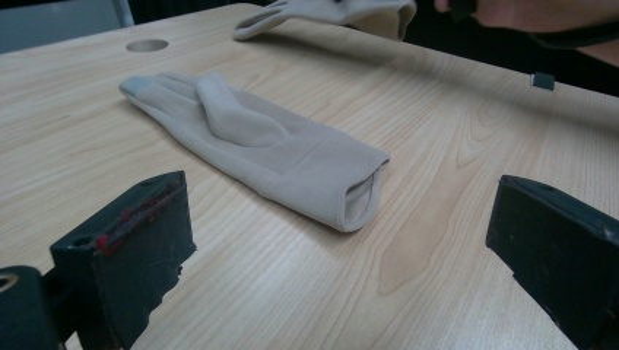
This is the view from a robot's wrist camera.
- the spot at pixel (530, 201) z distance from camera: 7.8 centimetres
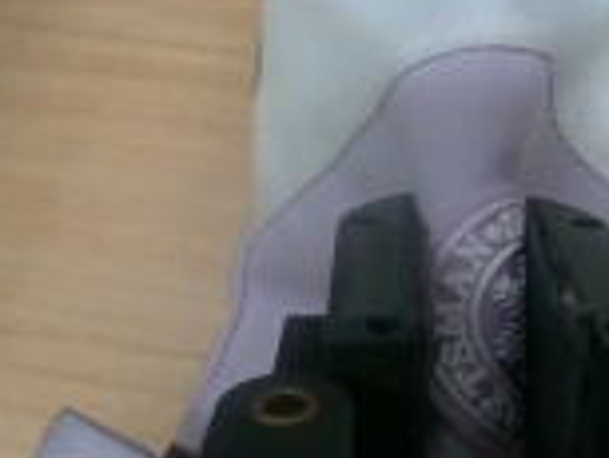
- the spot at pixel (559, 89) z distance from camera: 11.5 centimetres
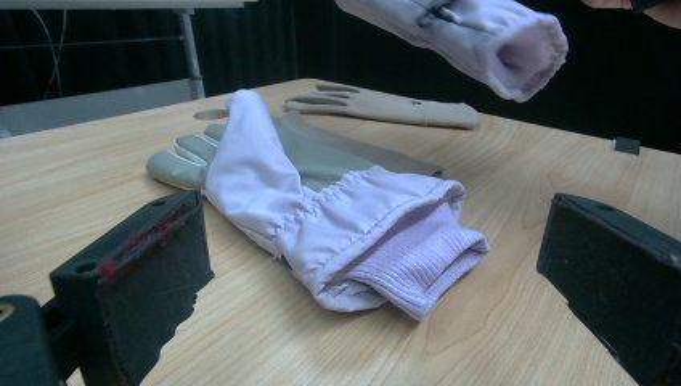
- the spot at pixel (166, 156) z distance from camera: 28.3 centimetres
